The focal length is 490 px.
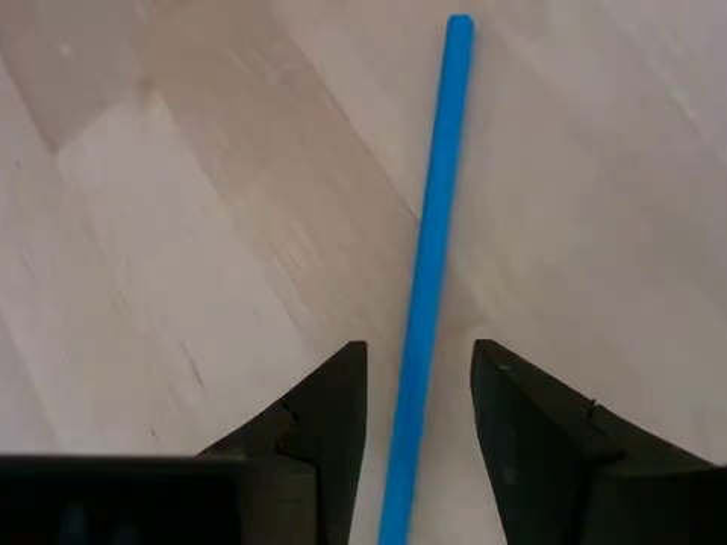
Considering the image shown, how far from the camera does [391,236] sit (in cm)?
14.5

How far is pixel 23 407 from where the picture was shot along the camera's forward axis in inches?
7.03

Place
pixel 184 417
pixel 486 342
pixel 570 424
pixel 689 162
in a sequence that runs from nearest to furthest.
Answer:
1. pixel 570 424
2. pixel 486 342
3. pixel 689 162
4. pixel 184 417

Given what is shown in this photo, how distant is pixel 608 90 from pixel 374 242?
78 millimetres

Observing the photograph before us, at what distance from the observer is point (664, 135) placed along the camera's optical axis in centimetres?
13.0

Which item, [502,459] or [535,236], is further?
[535,236]

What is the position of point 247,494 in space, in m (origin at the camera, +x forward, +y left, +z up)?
(0.035, 0.008, -0.016)

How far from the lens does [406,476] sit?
0.131 metres

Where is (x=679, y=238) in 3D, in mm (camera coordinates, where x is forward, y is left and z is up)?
(127, -84, 9)

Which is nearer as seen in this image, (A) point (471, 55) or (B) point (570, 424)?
(B) point (570, 424)

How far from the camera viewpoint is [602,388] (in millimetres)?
127

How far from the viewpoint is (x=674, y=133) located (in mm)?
129

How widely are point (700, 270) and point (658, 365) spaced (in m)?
0.027

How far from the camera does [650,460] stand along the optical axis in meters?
0.055

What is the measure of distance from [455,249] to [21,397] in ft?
0.536

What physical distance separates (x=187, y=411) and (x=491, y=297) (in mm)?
103

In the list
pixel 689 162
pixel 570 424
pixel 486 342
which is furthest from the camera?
pixel 689 162

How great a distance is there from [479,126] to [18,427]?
0.621 feet

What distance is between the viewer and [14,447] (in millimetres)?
178

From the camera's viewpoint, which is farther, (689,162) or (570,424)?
(689,162)

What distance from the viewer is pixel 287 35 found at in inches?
6.37

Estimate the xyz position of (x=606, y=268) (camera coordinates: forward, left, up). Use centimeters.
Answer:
(13.1, -6.6, 0.1)

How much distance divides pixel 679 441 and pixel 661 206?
6.1 centimetres
